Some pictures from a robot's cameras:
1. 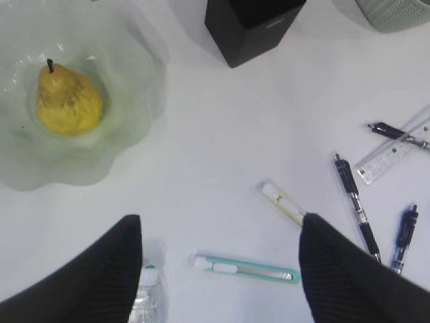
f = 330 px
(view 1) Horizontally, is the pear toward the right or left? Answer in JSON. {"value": "left"}
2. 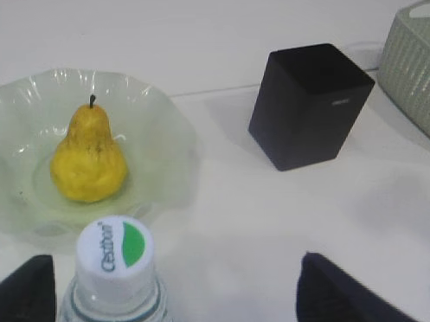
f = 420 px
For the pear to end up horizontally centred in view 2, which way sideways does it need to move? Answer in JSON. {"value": "right"}
